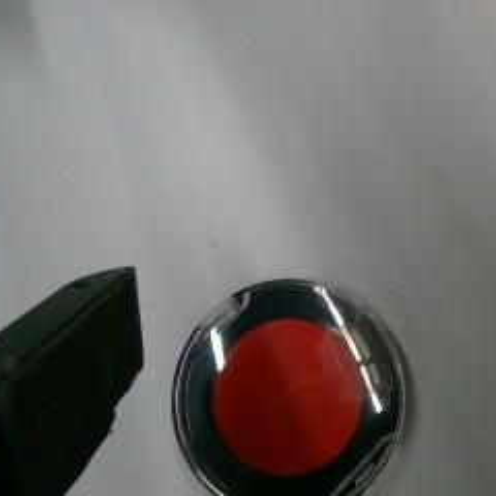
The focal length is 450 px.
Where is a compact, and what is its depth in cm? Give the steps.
Position in the image: (290, 389)
Edges: (174, 388), (404, 388)
Size in pixels = 404 - 174 = 230 px
True size ~ 6.1 cm
Depth = focal length * true size / size in pixels = 450 * 6.1 / 230 = 11.9 cm
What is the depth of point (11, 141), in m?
0.155
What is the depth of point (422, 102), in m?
0.157
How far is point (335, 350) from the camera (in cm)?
12.2
